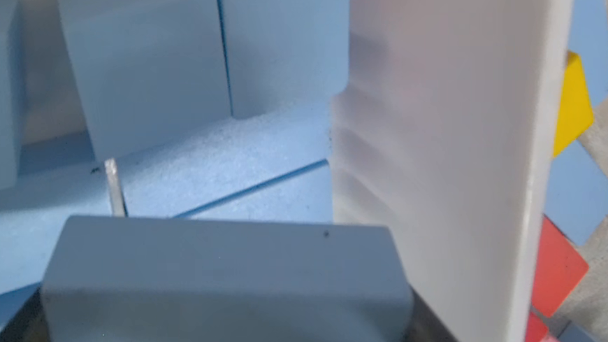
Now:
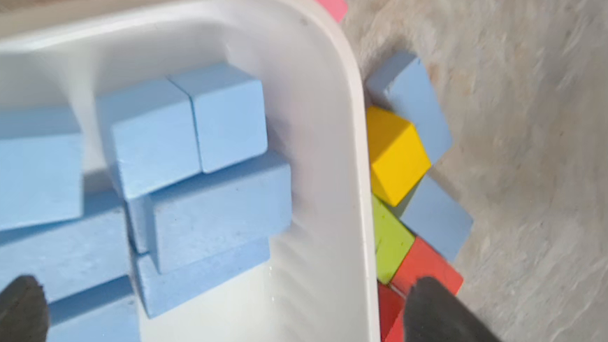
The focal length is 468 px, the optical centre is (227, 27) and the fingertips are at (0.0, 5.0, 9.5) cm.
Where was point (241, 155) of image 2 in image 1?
[301, 94]
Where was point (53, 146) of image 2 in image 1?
out of view
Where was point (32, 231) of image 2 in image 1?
out of view
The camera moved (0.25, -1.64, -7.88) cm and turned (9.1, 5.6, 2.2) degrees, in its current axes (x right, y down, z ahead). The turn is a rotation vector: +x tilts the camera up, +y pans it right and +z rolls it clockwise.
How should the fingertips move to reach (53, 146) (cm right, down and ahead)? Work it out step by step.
Same point in image 1: out of view, so can't triangulate
Depth by eye ≈ 14.9 cm
Right of the camera ≈ -5.5 cm
Down from the camera ≈ 3.5 cm
From the fingertips = (right, down, depth) - fingertips = (-5.5, 3.5, 14.9) - (0.0, 5.0, 9.5) = (-5.5, -1.5, 5.4) cm
Would closing now pinch that exact spot? no
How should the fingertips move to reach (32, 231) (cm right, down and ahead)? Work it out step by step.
Same point in image 1: out of view, so can't triangulate
Depth by eye ≈ 15.6 cm
Right of the camera ≈ -6.5 cm
Down from the camera ≈ 6.3 cm
From the fingertips = (right, down, depth) - fingertips = (-6.5, 6.3, 15.6) - (0.0, 5.0, 9.5) = (-6.5, 1.3, 6.1) cm
Would closing now pinch that exact spot? no
